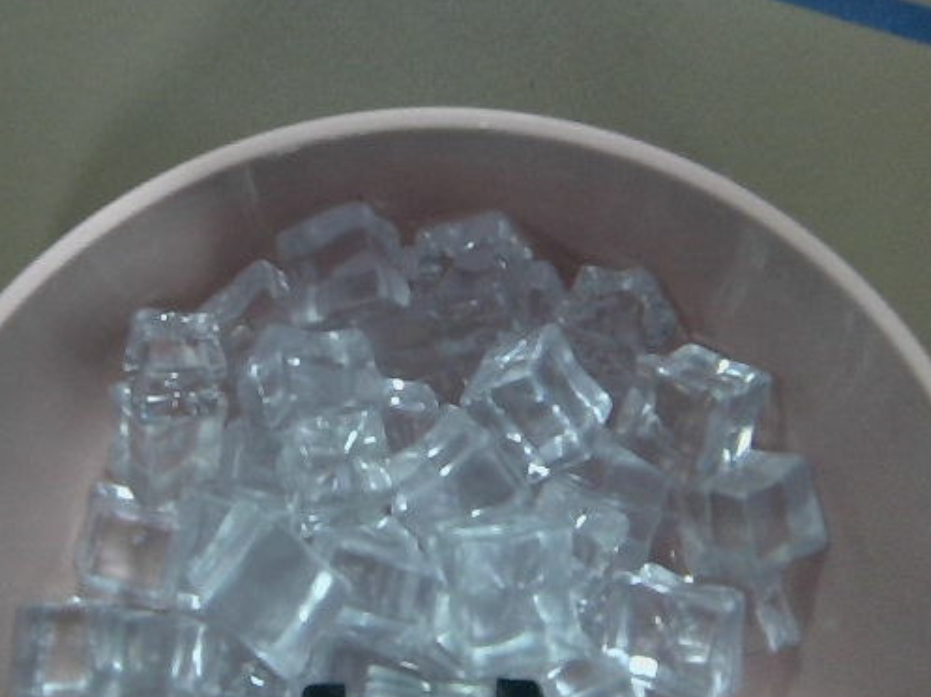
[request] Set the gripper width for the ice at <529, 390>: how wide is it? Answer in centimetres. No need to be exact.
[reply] Best guess: 3 centimeters.
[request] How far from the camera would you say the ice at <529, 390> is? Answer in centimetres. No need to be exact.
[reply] The camera is 18 centimeters from the ice at <529, 390>.
